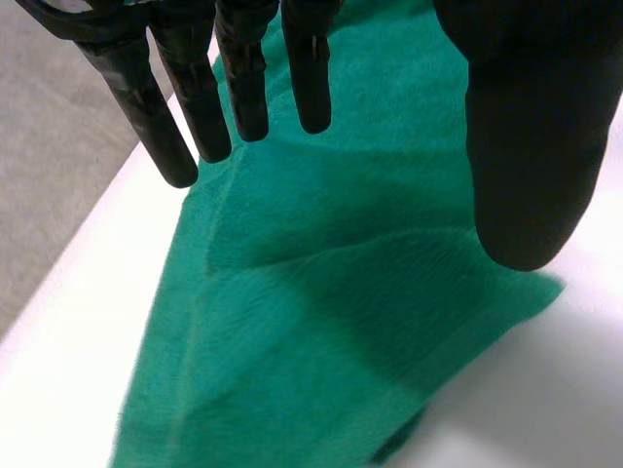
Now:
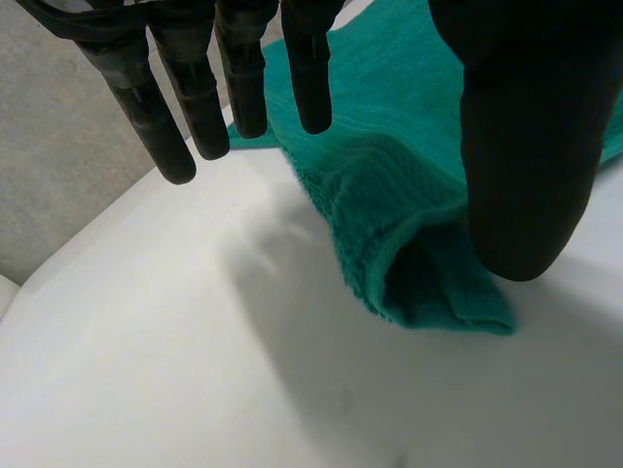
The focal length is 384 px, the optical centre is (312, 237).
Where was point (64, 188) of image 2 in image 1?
out of view
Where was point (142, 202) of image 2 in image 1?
[30, 343]
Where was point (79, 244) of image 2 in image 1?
out of view
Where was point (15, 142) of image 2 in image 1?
out of view
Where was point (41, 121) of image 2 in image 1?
out of view
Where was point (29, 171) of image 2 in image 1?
out of view
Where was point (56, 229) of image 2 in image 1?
out of view
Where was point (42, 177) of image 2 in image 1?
out of view
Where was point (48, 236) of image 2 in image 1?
out of view
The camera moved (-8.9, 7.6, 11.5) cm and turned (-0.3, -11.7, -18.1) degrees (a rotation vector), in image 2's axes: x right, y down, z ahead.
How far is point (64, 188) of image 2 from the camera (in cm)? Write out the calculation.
Match in image 1: out of view, so can't triangulate
Depth by eye: about 56.0 cm
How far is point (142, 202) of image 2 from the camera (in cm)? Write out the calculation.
Match in image 1: (30, 343)
Lens distortion: small
With the camera's turn undone = (30, 343) rotated by (0.3, 11.7, 18.1) degrees = (120, 258)
Shift in y = 258 - 202 = 56 px
Pixels from centre = 258 - 237 = 21 px
Depth = (focal length * move down - pixels from centre * move ahead) / shift = (384 * 7.6 - 21 * 11.5) / 56 = (2918.4 - 241.5) / 56 = 2676.9 / 56 = 47.8 cm
